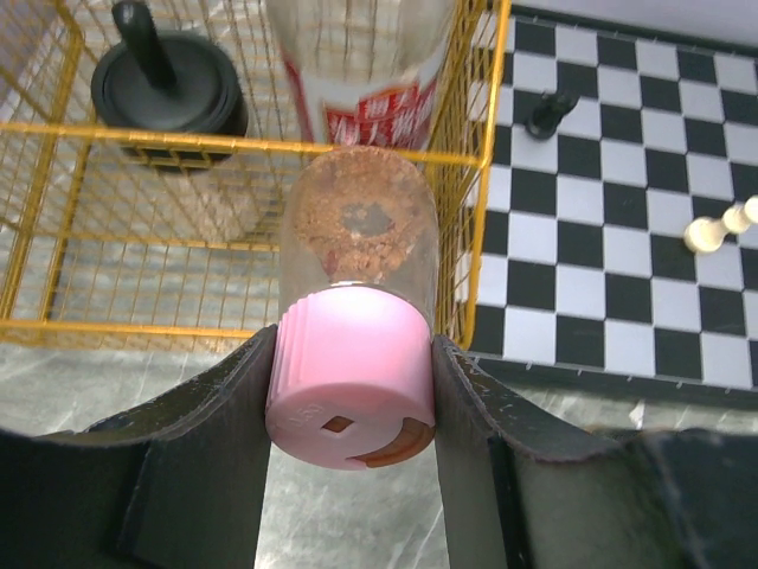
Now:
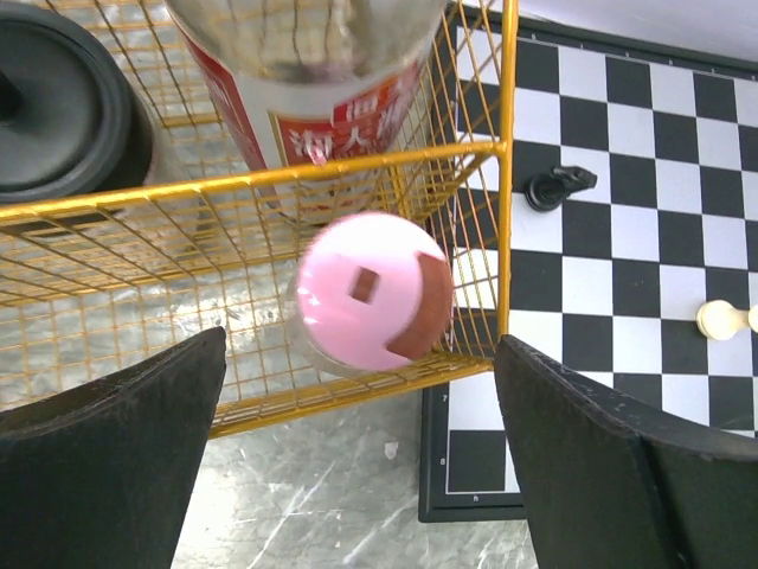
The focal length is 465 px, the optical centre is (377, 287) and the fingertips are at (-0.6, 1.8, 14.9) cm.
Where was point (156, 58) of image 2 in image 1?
[256, 51]
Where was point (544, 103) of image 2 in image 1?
[543, 65]
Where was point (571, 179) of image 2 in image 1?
[557, 101]
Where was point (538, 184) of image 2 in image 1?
[534, 115]
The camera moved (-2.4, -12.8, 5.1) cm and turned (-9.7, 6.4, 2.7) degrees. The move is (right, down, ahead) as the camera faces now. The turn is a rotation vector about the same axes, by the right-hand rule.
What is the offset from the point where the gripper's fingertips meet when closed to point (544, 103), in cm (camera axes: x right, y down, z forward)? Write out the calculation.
In image 1: (543, 65)
Lens distortion: small
Without the rotation = (543, 65) rotated by (9.7, -6.4, -2.7) degrees = (487, -39)
Disparity in y = -39 − 103 = -142 px
Pixels from centre = -39 − 287 = -326 px
Depth = (focal length × move down − pixels from centre × move ahead) / disparity = (465 × (-12.8) − (-326) × 5.1) / (-142) = (-5952 − (-1662.6)) / (-142) = -4289.4 / (-142) = 30.2 cm
Right of the camera = (x − centre x) × depth / focal length = (544 − 377) × 30.2 / 465 = 10.8 cm
Down from the camera = (y − centre y) × depth / focal length = (103 − 287) × 30.2 / 465 = -12.0 cm
Offset = (right, down, depth) − fingertips = (10.8, -12.0, 30.2) − (-0.6, 1.8, 14.9) = (11.4, -13.8, 15.3) cm
Is that point where the fingertips would close? no
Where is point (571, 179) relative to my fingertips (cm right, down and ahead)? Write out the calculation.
In image 1: (557, 101)
Lens distortion: small
Without the rotation = (557, 101) rotated by (9.7, -6.4, -2.7) degrees = (501, 3)
Disparity in y = 3 − 179 = -176 px
Pixels from centre = 3 − 287 = -284 px
Depth = (focal length × move down − pixels from centre × move ahead) / disparity = (465 × (-12.8) − (-284) × 5.1) / (-176) = (-5952 − (-1448.4)) / (-176) = -4503.6 / (-176) = 25.6 cm
Right of the camera = (x − centre x) × depth / focal length = (571 − 377) × 25.6 / 465 = 10.7 cm
Down from the camera = (y − centre y) × depth / focal length = (179 − 287) × 25.6 / 465 = -5.9 cm
Offset = (right, down, depth) − fingertips = (10.7, -5.9, 25.6) − (-0.6, 1.8, 14.9) = (11.3, -7.7, 10.7) cm
Is that point where the fingertips would close? no
